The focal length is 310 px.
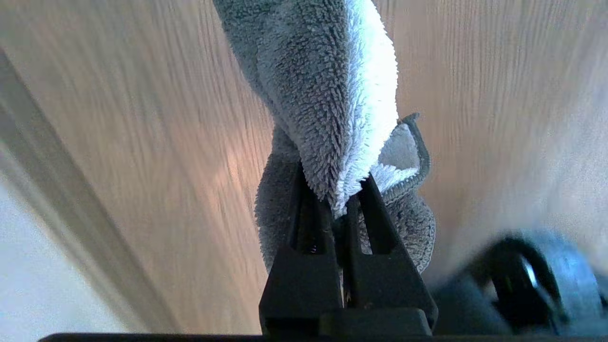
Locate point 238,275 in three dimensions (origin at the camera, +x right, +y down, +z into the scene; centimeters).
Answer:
(-11.0, 16.4, 52.1)

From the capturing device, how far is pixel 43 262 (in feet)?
1.081

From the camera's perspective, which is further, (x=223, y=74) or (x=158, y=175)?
(x=158, y=175)

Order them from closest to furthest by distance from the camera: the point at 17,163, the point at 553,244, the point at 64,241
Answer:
1. the point at 17,163
2. the point at 64,241
3. the point at 553,244

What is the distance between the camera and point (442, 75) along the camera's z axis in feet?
1.104

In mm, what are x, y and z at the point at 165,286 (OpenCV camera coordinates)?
(-234, 182, 520)

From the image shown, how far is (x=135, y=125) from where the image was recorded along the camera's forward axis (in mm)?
339

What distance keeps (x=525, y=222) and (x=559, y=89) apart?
235 millimetres

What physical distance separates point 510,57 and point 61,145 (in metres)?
0.503

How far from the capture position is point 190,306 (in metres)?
0.564

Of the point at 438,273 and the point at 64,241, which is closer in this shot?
the point at 64,241

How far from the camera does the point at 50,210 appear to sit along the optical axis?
1.088 ft

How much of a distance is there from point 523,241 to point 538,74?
8.96 inches

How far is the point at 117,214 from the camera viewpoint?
1.361 feet

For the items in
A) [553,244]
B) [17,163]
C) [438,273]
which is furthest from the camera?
[438,273]

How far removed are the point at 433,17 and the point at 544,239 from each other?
340 mm

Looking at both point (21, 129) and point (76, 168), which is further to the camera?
point (76, 168)

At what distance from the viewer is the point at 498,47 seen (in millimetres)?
322

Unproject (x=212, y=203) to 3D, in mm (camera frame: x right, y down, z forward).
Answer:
(-124, 34, 419)

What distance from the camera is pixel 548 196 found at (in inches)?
18.42

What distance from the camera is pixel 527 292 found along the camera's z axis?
407 millimetres

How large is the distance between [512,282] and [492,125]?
22.7 centimetres

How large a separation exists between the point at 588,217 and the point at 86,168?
29.23 inches
